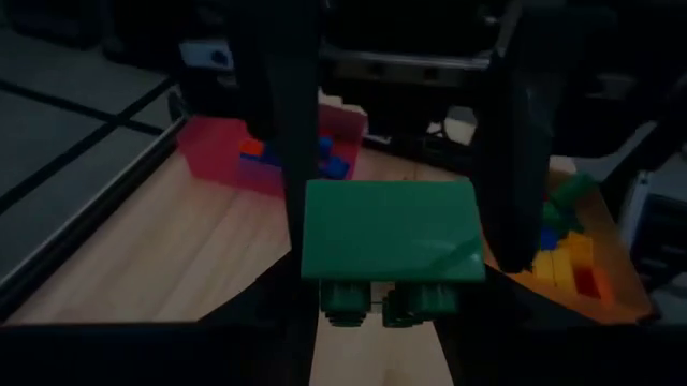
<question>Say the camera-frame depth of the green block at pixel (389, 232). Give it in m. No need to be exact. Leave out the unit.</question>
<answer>0.06</answer>
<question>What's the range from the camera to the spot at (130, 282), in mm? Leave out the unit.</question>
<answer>395</answer>
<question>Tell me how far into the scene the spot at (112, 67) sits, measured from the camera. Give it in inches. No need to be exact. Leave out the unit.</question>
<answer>86</answer>
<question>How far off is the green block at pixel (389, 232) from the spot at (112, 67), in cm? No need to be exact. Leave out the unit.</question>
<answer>272</answer>
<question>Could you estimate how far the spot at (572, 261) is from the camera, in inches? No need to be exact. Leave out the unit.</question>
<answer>19</answer>
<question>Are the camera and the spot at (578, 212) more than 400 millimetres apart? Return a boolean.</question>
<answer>true</answer>
